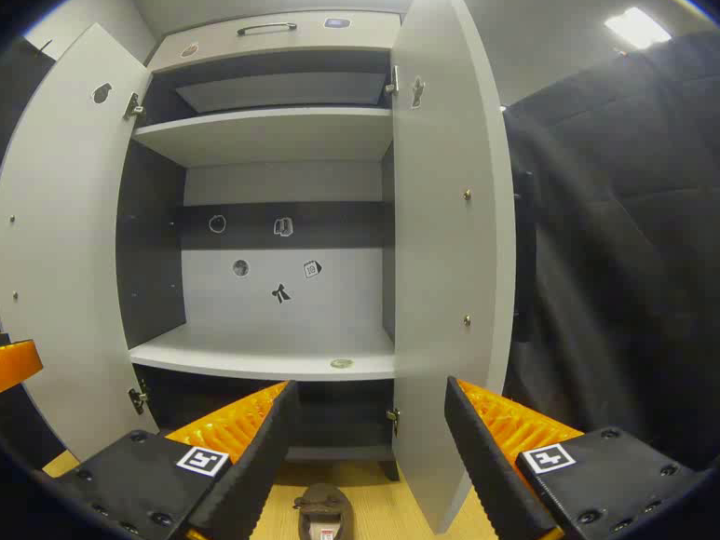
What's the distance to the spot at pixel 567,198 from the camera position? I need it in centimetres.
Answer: Maybe 83.3 cm.
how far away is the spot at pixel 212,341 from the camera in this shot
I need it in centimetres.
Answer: It's roughly 51.4 cm from the lens.
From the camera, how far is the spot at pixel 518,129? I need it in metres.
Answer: I'd say 1.062 m.
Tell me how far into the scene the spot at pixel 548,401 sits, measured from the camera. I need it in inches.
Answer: Depth: 31.7 in.
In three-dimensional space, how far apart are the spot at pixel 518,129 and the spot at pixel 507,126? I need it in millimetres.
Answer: My estimate is 95 mm.
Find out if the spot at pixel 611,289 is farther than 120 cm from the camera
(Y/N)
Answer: N.
